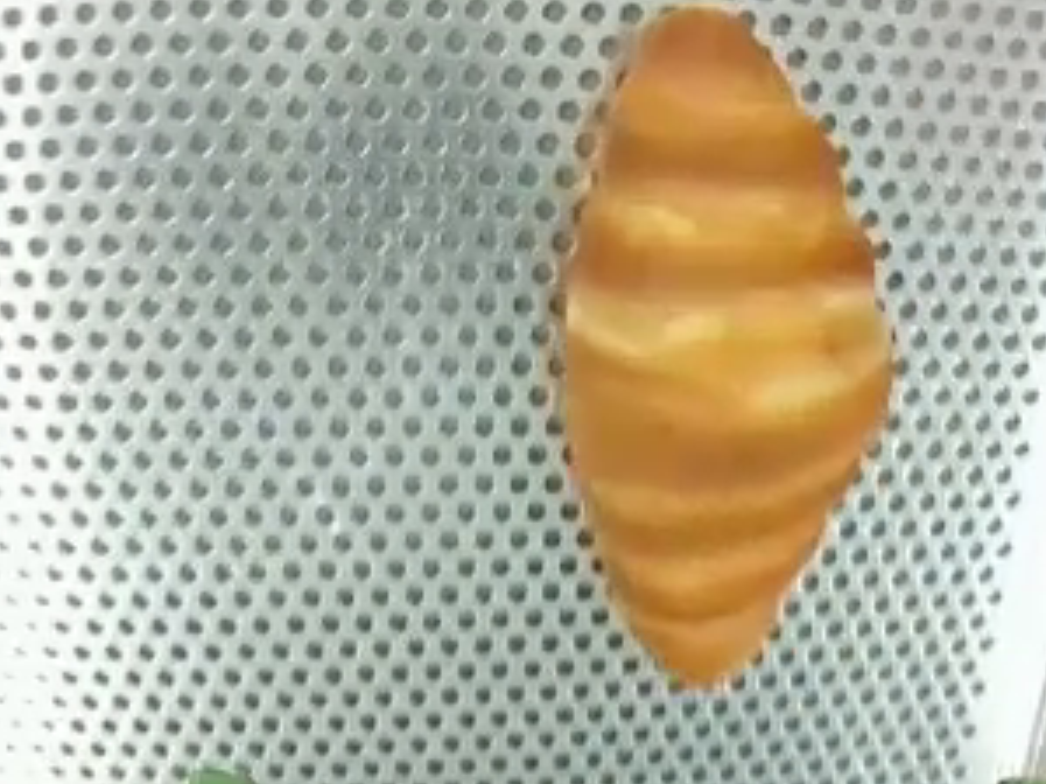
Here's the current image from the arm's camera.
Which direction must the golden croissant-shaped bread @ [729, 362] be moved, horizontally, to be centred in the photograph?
left
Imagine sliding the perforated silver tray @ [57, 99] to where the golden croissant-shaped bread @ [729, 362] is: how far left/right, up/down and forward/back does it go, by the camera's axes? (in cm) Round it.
14 cm right, then 6 cm down, then 0 cm back
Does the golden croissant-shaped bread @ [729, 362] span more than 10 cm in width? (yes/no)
no
